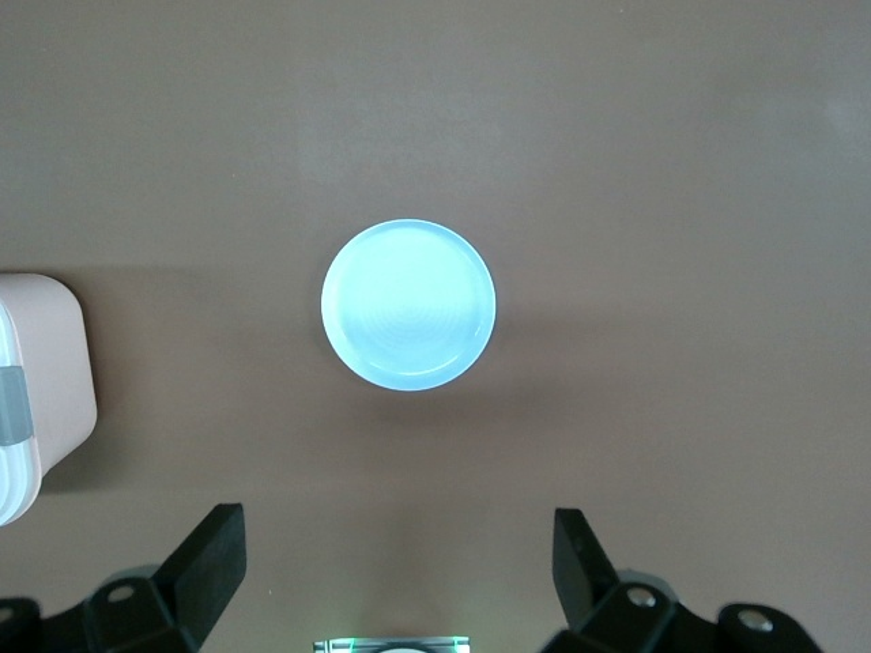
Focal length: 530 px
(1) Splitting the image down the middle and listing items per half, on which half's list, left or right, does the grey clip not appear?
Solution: right
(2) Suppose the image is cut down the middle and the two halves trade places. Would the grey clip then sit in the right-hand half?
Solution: yes
